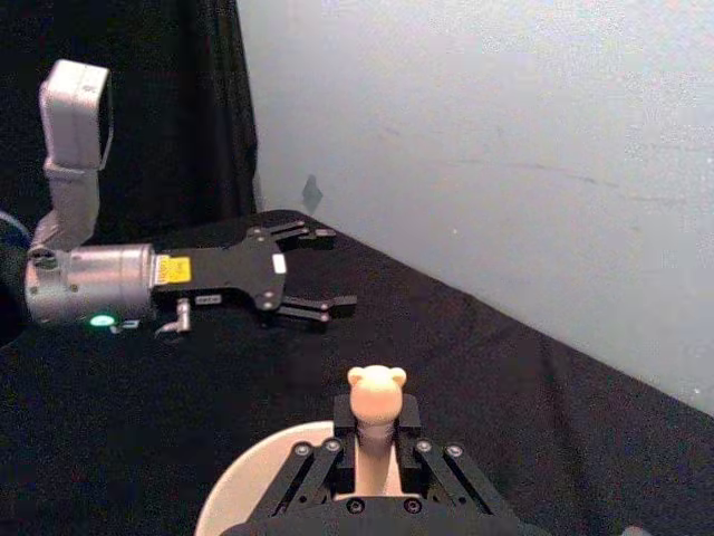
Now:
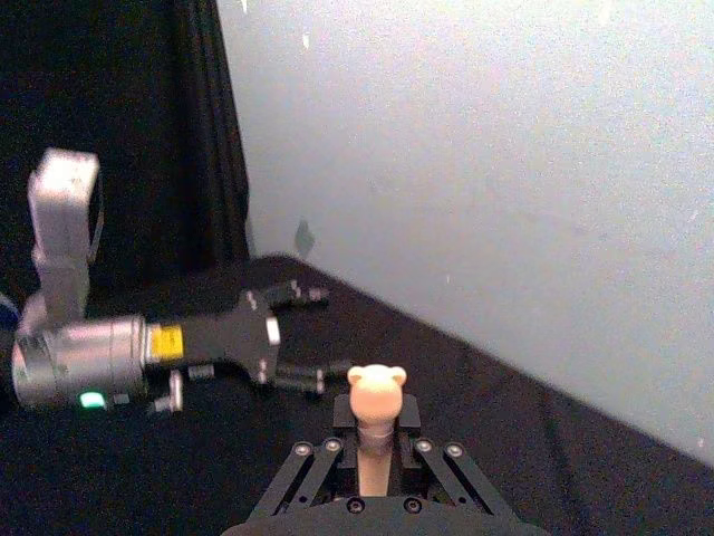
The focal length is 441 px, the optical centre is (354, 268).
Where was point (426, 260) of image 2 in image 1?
[434, 213]
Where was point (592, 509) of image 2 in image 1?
[587, 447]
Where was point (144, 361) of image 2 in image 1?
[152, 285]
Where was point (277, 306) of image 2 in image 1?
[283, 241]
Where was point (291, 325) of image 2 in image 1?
[297, 275]
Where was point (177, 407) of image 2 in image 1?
[184, 328]
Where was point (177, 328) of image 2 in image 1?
[185, 258]
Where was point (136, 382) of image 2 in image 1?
[145, 307]
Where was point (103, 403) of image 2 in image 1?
[111, 325]
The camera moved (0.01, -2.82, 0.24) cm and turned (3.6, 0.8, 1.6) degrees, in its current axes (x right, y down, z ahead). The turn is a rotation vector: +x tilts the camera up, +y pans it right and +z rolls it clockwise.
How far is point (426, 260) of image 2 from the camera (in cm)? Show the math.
In image 1: (434, 213)
Lens distortion: small
Without the rotation = (434, 213) rotated by (-3.6, -0.8, -1.6) degrees = (426, 239)
Shift in y = 239 − 260 = -21 px
Pixels from centre = 239 − 268 = -29 px
Depth = (focal length × move down − pixels from centre × move ahead) ÷ shift = (441 × (-2.82) − (-29) × 0.24) ÷ (-21) = (-1243.62 − (-6.96)) ÷ (-21) = -1236.66 ÷ (-21) = 58.9 cm
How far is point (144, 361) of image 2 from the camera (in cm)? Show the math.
In image 1: (152, 285)
Lens distortion: small
Without the rotation = (152, 285) rotated by (-3.6, -0.8, -1.6) degrees = (144, 319)
Shift in y = 319 − 361 = -42 px
Pixels from centre = 319 − 268 = 51 px
Depth = (focal length × move down − pixels from centre × move ahead) ÷ shift = (441 × (-2.82) − 51 × 0.24) ÷ (-42) = (-1243.62 − 12.24) ÷ (-42) = -1255.86 ÷ (-42) = 29.9 cm
